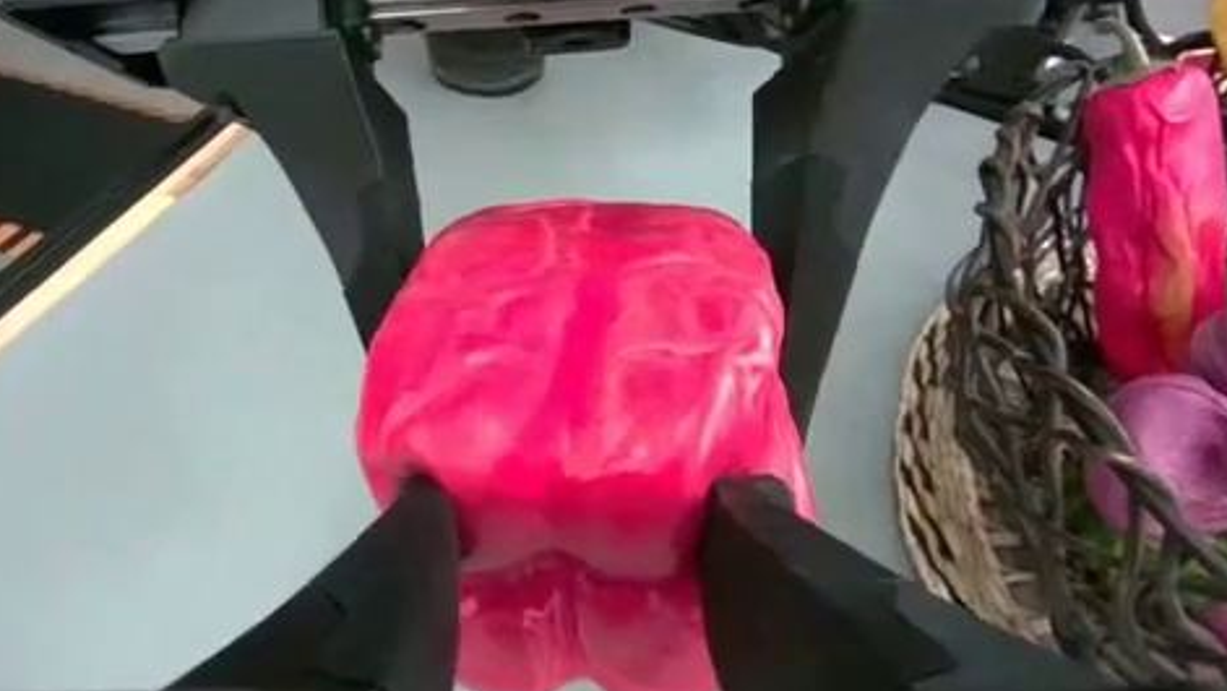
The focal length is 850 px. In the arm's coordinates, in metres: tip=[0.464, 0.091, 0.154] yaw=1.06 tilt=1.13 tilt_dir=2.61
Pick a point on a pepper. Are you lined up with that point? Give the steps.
Pepper: at (1152, 121)
Going straight down, the gripper lands at: (600, 523)
Gap right in the picture ~ 0.176 m
Gap up in the picture ~ 0.164 m
Picture right, in the arm's axes = (cos(yaw), sin(yaw)) = (cos(1.06), sin(1.06)) = (0.489, 0.872)
Picture up, in the arm's axes = (-sin(yaw), cos(yaw)) = (-0.872, 0.489)
Move = gap right * picture right + gap up * picture up = 0.176 * (0.489, 0.872) + 0.164 * (-0.872, 0.489) = (-0.057, 0.234) m
New position = tip + move = (0.464, 0.091) + (-0.057, 0.234) = (0.407, 0.325) m
Length of the move = sqrt((-0.057)**2 + 0.234**2) = 0.241 m
Lined up (within 0.02 m)? 0.241 >= 0.02, so no
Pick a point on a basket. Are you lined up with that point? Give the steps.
Basket: at (1030, 353)
Going straight down, the gripper lands at: (600, 523)
Gap right in the picture ~ 0.116 m
Gap up in the picture ~ 0.086 m
Picture right, in the arm's axes = (cos(yaw), sin(yaw)) = (cos(1.06), sin(1.06)) = (0.489, 0.872)
Picture up, in the arm's axes = (-sin(yaw), cos(yaw)) = (-0.872, 0.489)
Move = gap right * picture right + gap up * picture up = 0.116 * (0.489, 0.872) + 0.086 * (-0.872, 0.489) = (-0.018, 0.143) m
New position = tip + move = (0.464, 0.091) + (-0.018, 0.143) = (0.446, 0.234) m
Length of the move = sqrt((-0.018)**2 + 0.143**2) = 0.144 m
Lined up (within 0.02 m)? 0.144 >= 0.02, so no
